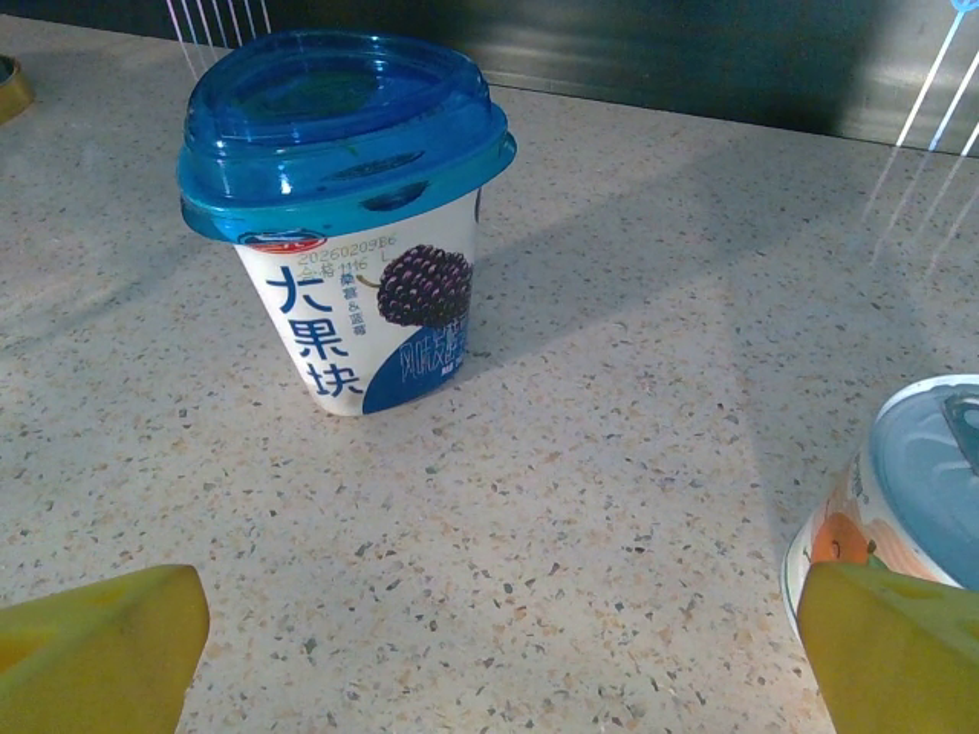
[INFO] gripper move toward the blue-lidded yogurt cup near 341,153: Left by 0.04m, up by 0.05m and forward by 0.09m.
[INFO] gripper lateral delta to the small can: Right by 0.09m.
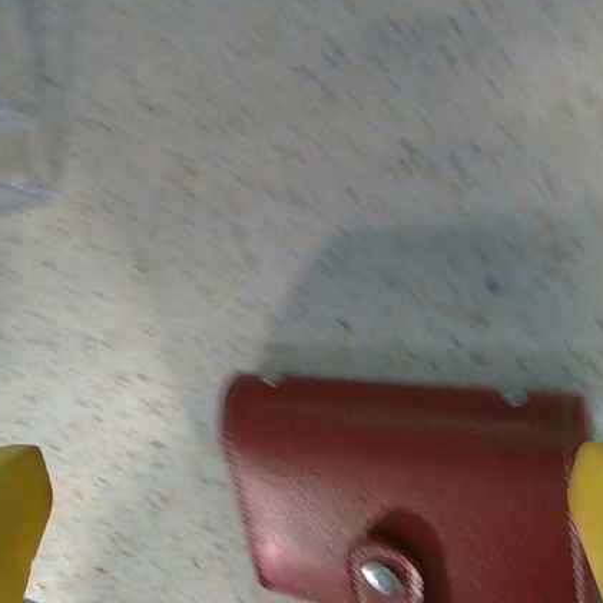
[INFO] gripper move toward the small folding leather wallet: Right by 0.02m, down by 0.05m and forward by 0.04m.
